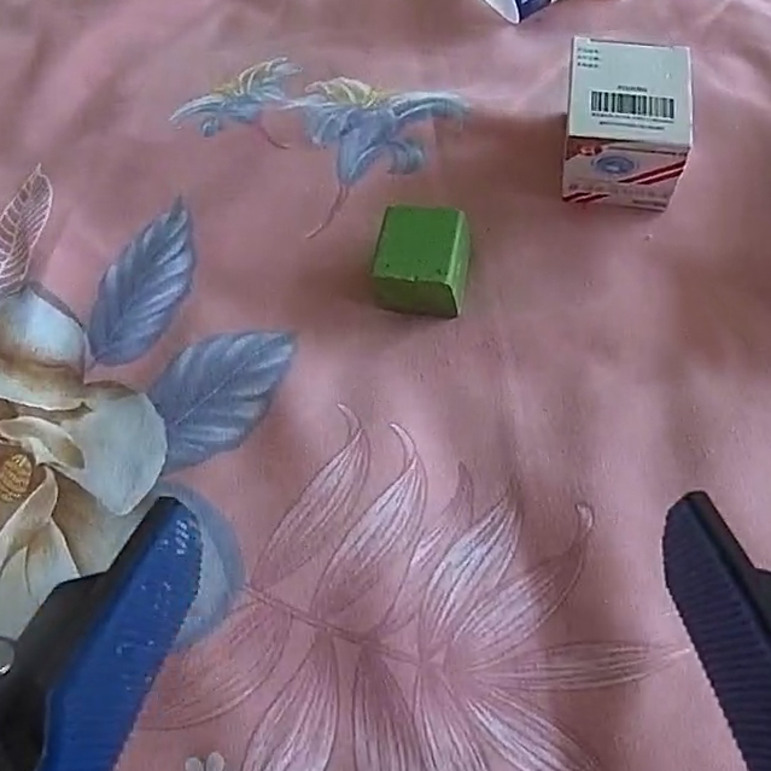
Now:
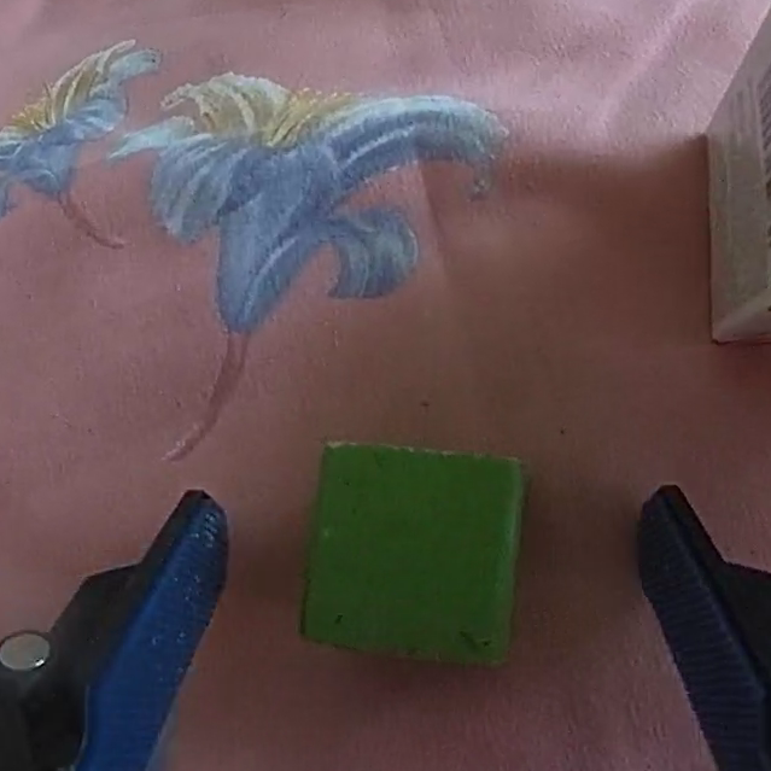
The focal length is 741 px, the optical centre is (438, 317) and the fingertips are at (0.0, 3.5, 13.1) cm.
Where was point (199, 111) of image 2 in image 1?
[327, 93]
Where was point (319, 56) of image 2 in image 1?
[386, 72]
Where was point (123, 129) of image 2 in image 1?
[286, 98]
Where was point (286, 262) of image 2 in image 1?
[369, 157]
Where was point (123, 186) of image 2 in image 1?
[289, 122]
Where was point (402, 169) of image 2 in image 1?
[424, 122]
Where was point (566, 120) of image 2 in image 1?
[501, 104]
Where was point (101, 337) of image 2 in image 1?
[274, 186]
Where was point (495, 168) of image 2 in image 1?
[466, 123]
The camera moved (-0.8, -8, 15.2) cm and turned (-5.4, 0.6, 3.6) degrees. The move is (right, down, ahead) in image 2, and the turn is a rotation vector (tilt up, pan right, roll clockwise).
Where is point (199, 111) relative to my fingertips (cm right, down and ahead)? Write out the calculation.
Match in image 1: (327, 93)
Lens distortion: noticeable, but triangulation still works here
With the camera's turn undone = (327, 93) rotated by (5.4, -0.6, -3.6) degrees = (299, 22)
Disparity in x = 299 − 199 = 100 px
Pixels from centre = 299 − 438 = -139 px
Depth = (focal length × move right − pixels from centre × move ahead) ÷ disparity = (741 × (-0.8) − (-139) × 15.2) ÷ 100 = (-592.8 − (-2112.8)) ÷ 100 = 1520 ÷ 100 = 15.2 cm
Right of the camera ≈ -5.2 cm
Down from the camera ≈ -4.5 cm
From the fingertips = (right, down, depth) − fingertips = (-5.2, -4.5, 15.2) − (0.0, 3.5, 13.1) = (-5.2, -8.0, 2.1) cm
Would closing now pinch that exact spot? no
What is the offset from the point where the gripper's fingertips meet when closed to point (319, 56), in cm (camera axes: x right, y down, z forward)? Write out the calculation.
Match in image 1: (386, 72)
Lens distortion: too large to triangulate
Depth by eye ≈ 15.7 cm
Right of the camera ≈ -2.7 cm
Down from the camera ≈ -5.9 cm
From the fingertips = (right, down, depth) − fingertips = (-2.7, -5.9, 15.7) − (0.0, 3.5, 13.1) = (-2.7, -9.4, 2.6) cm
Would closing now pinch that exact spot? no
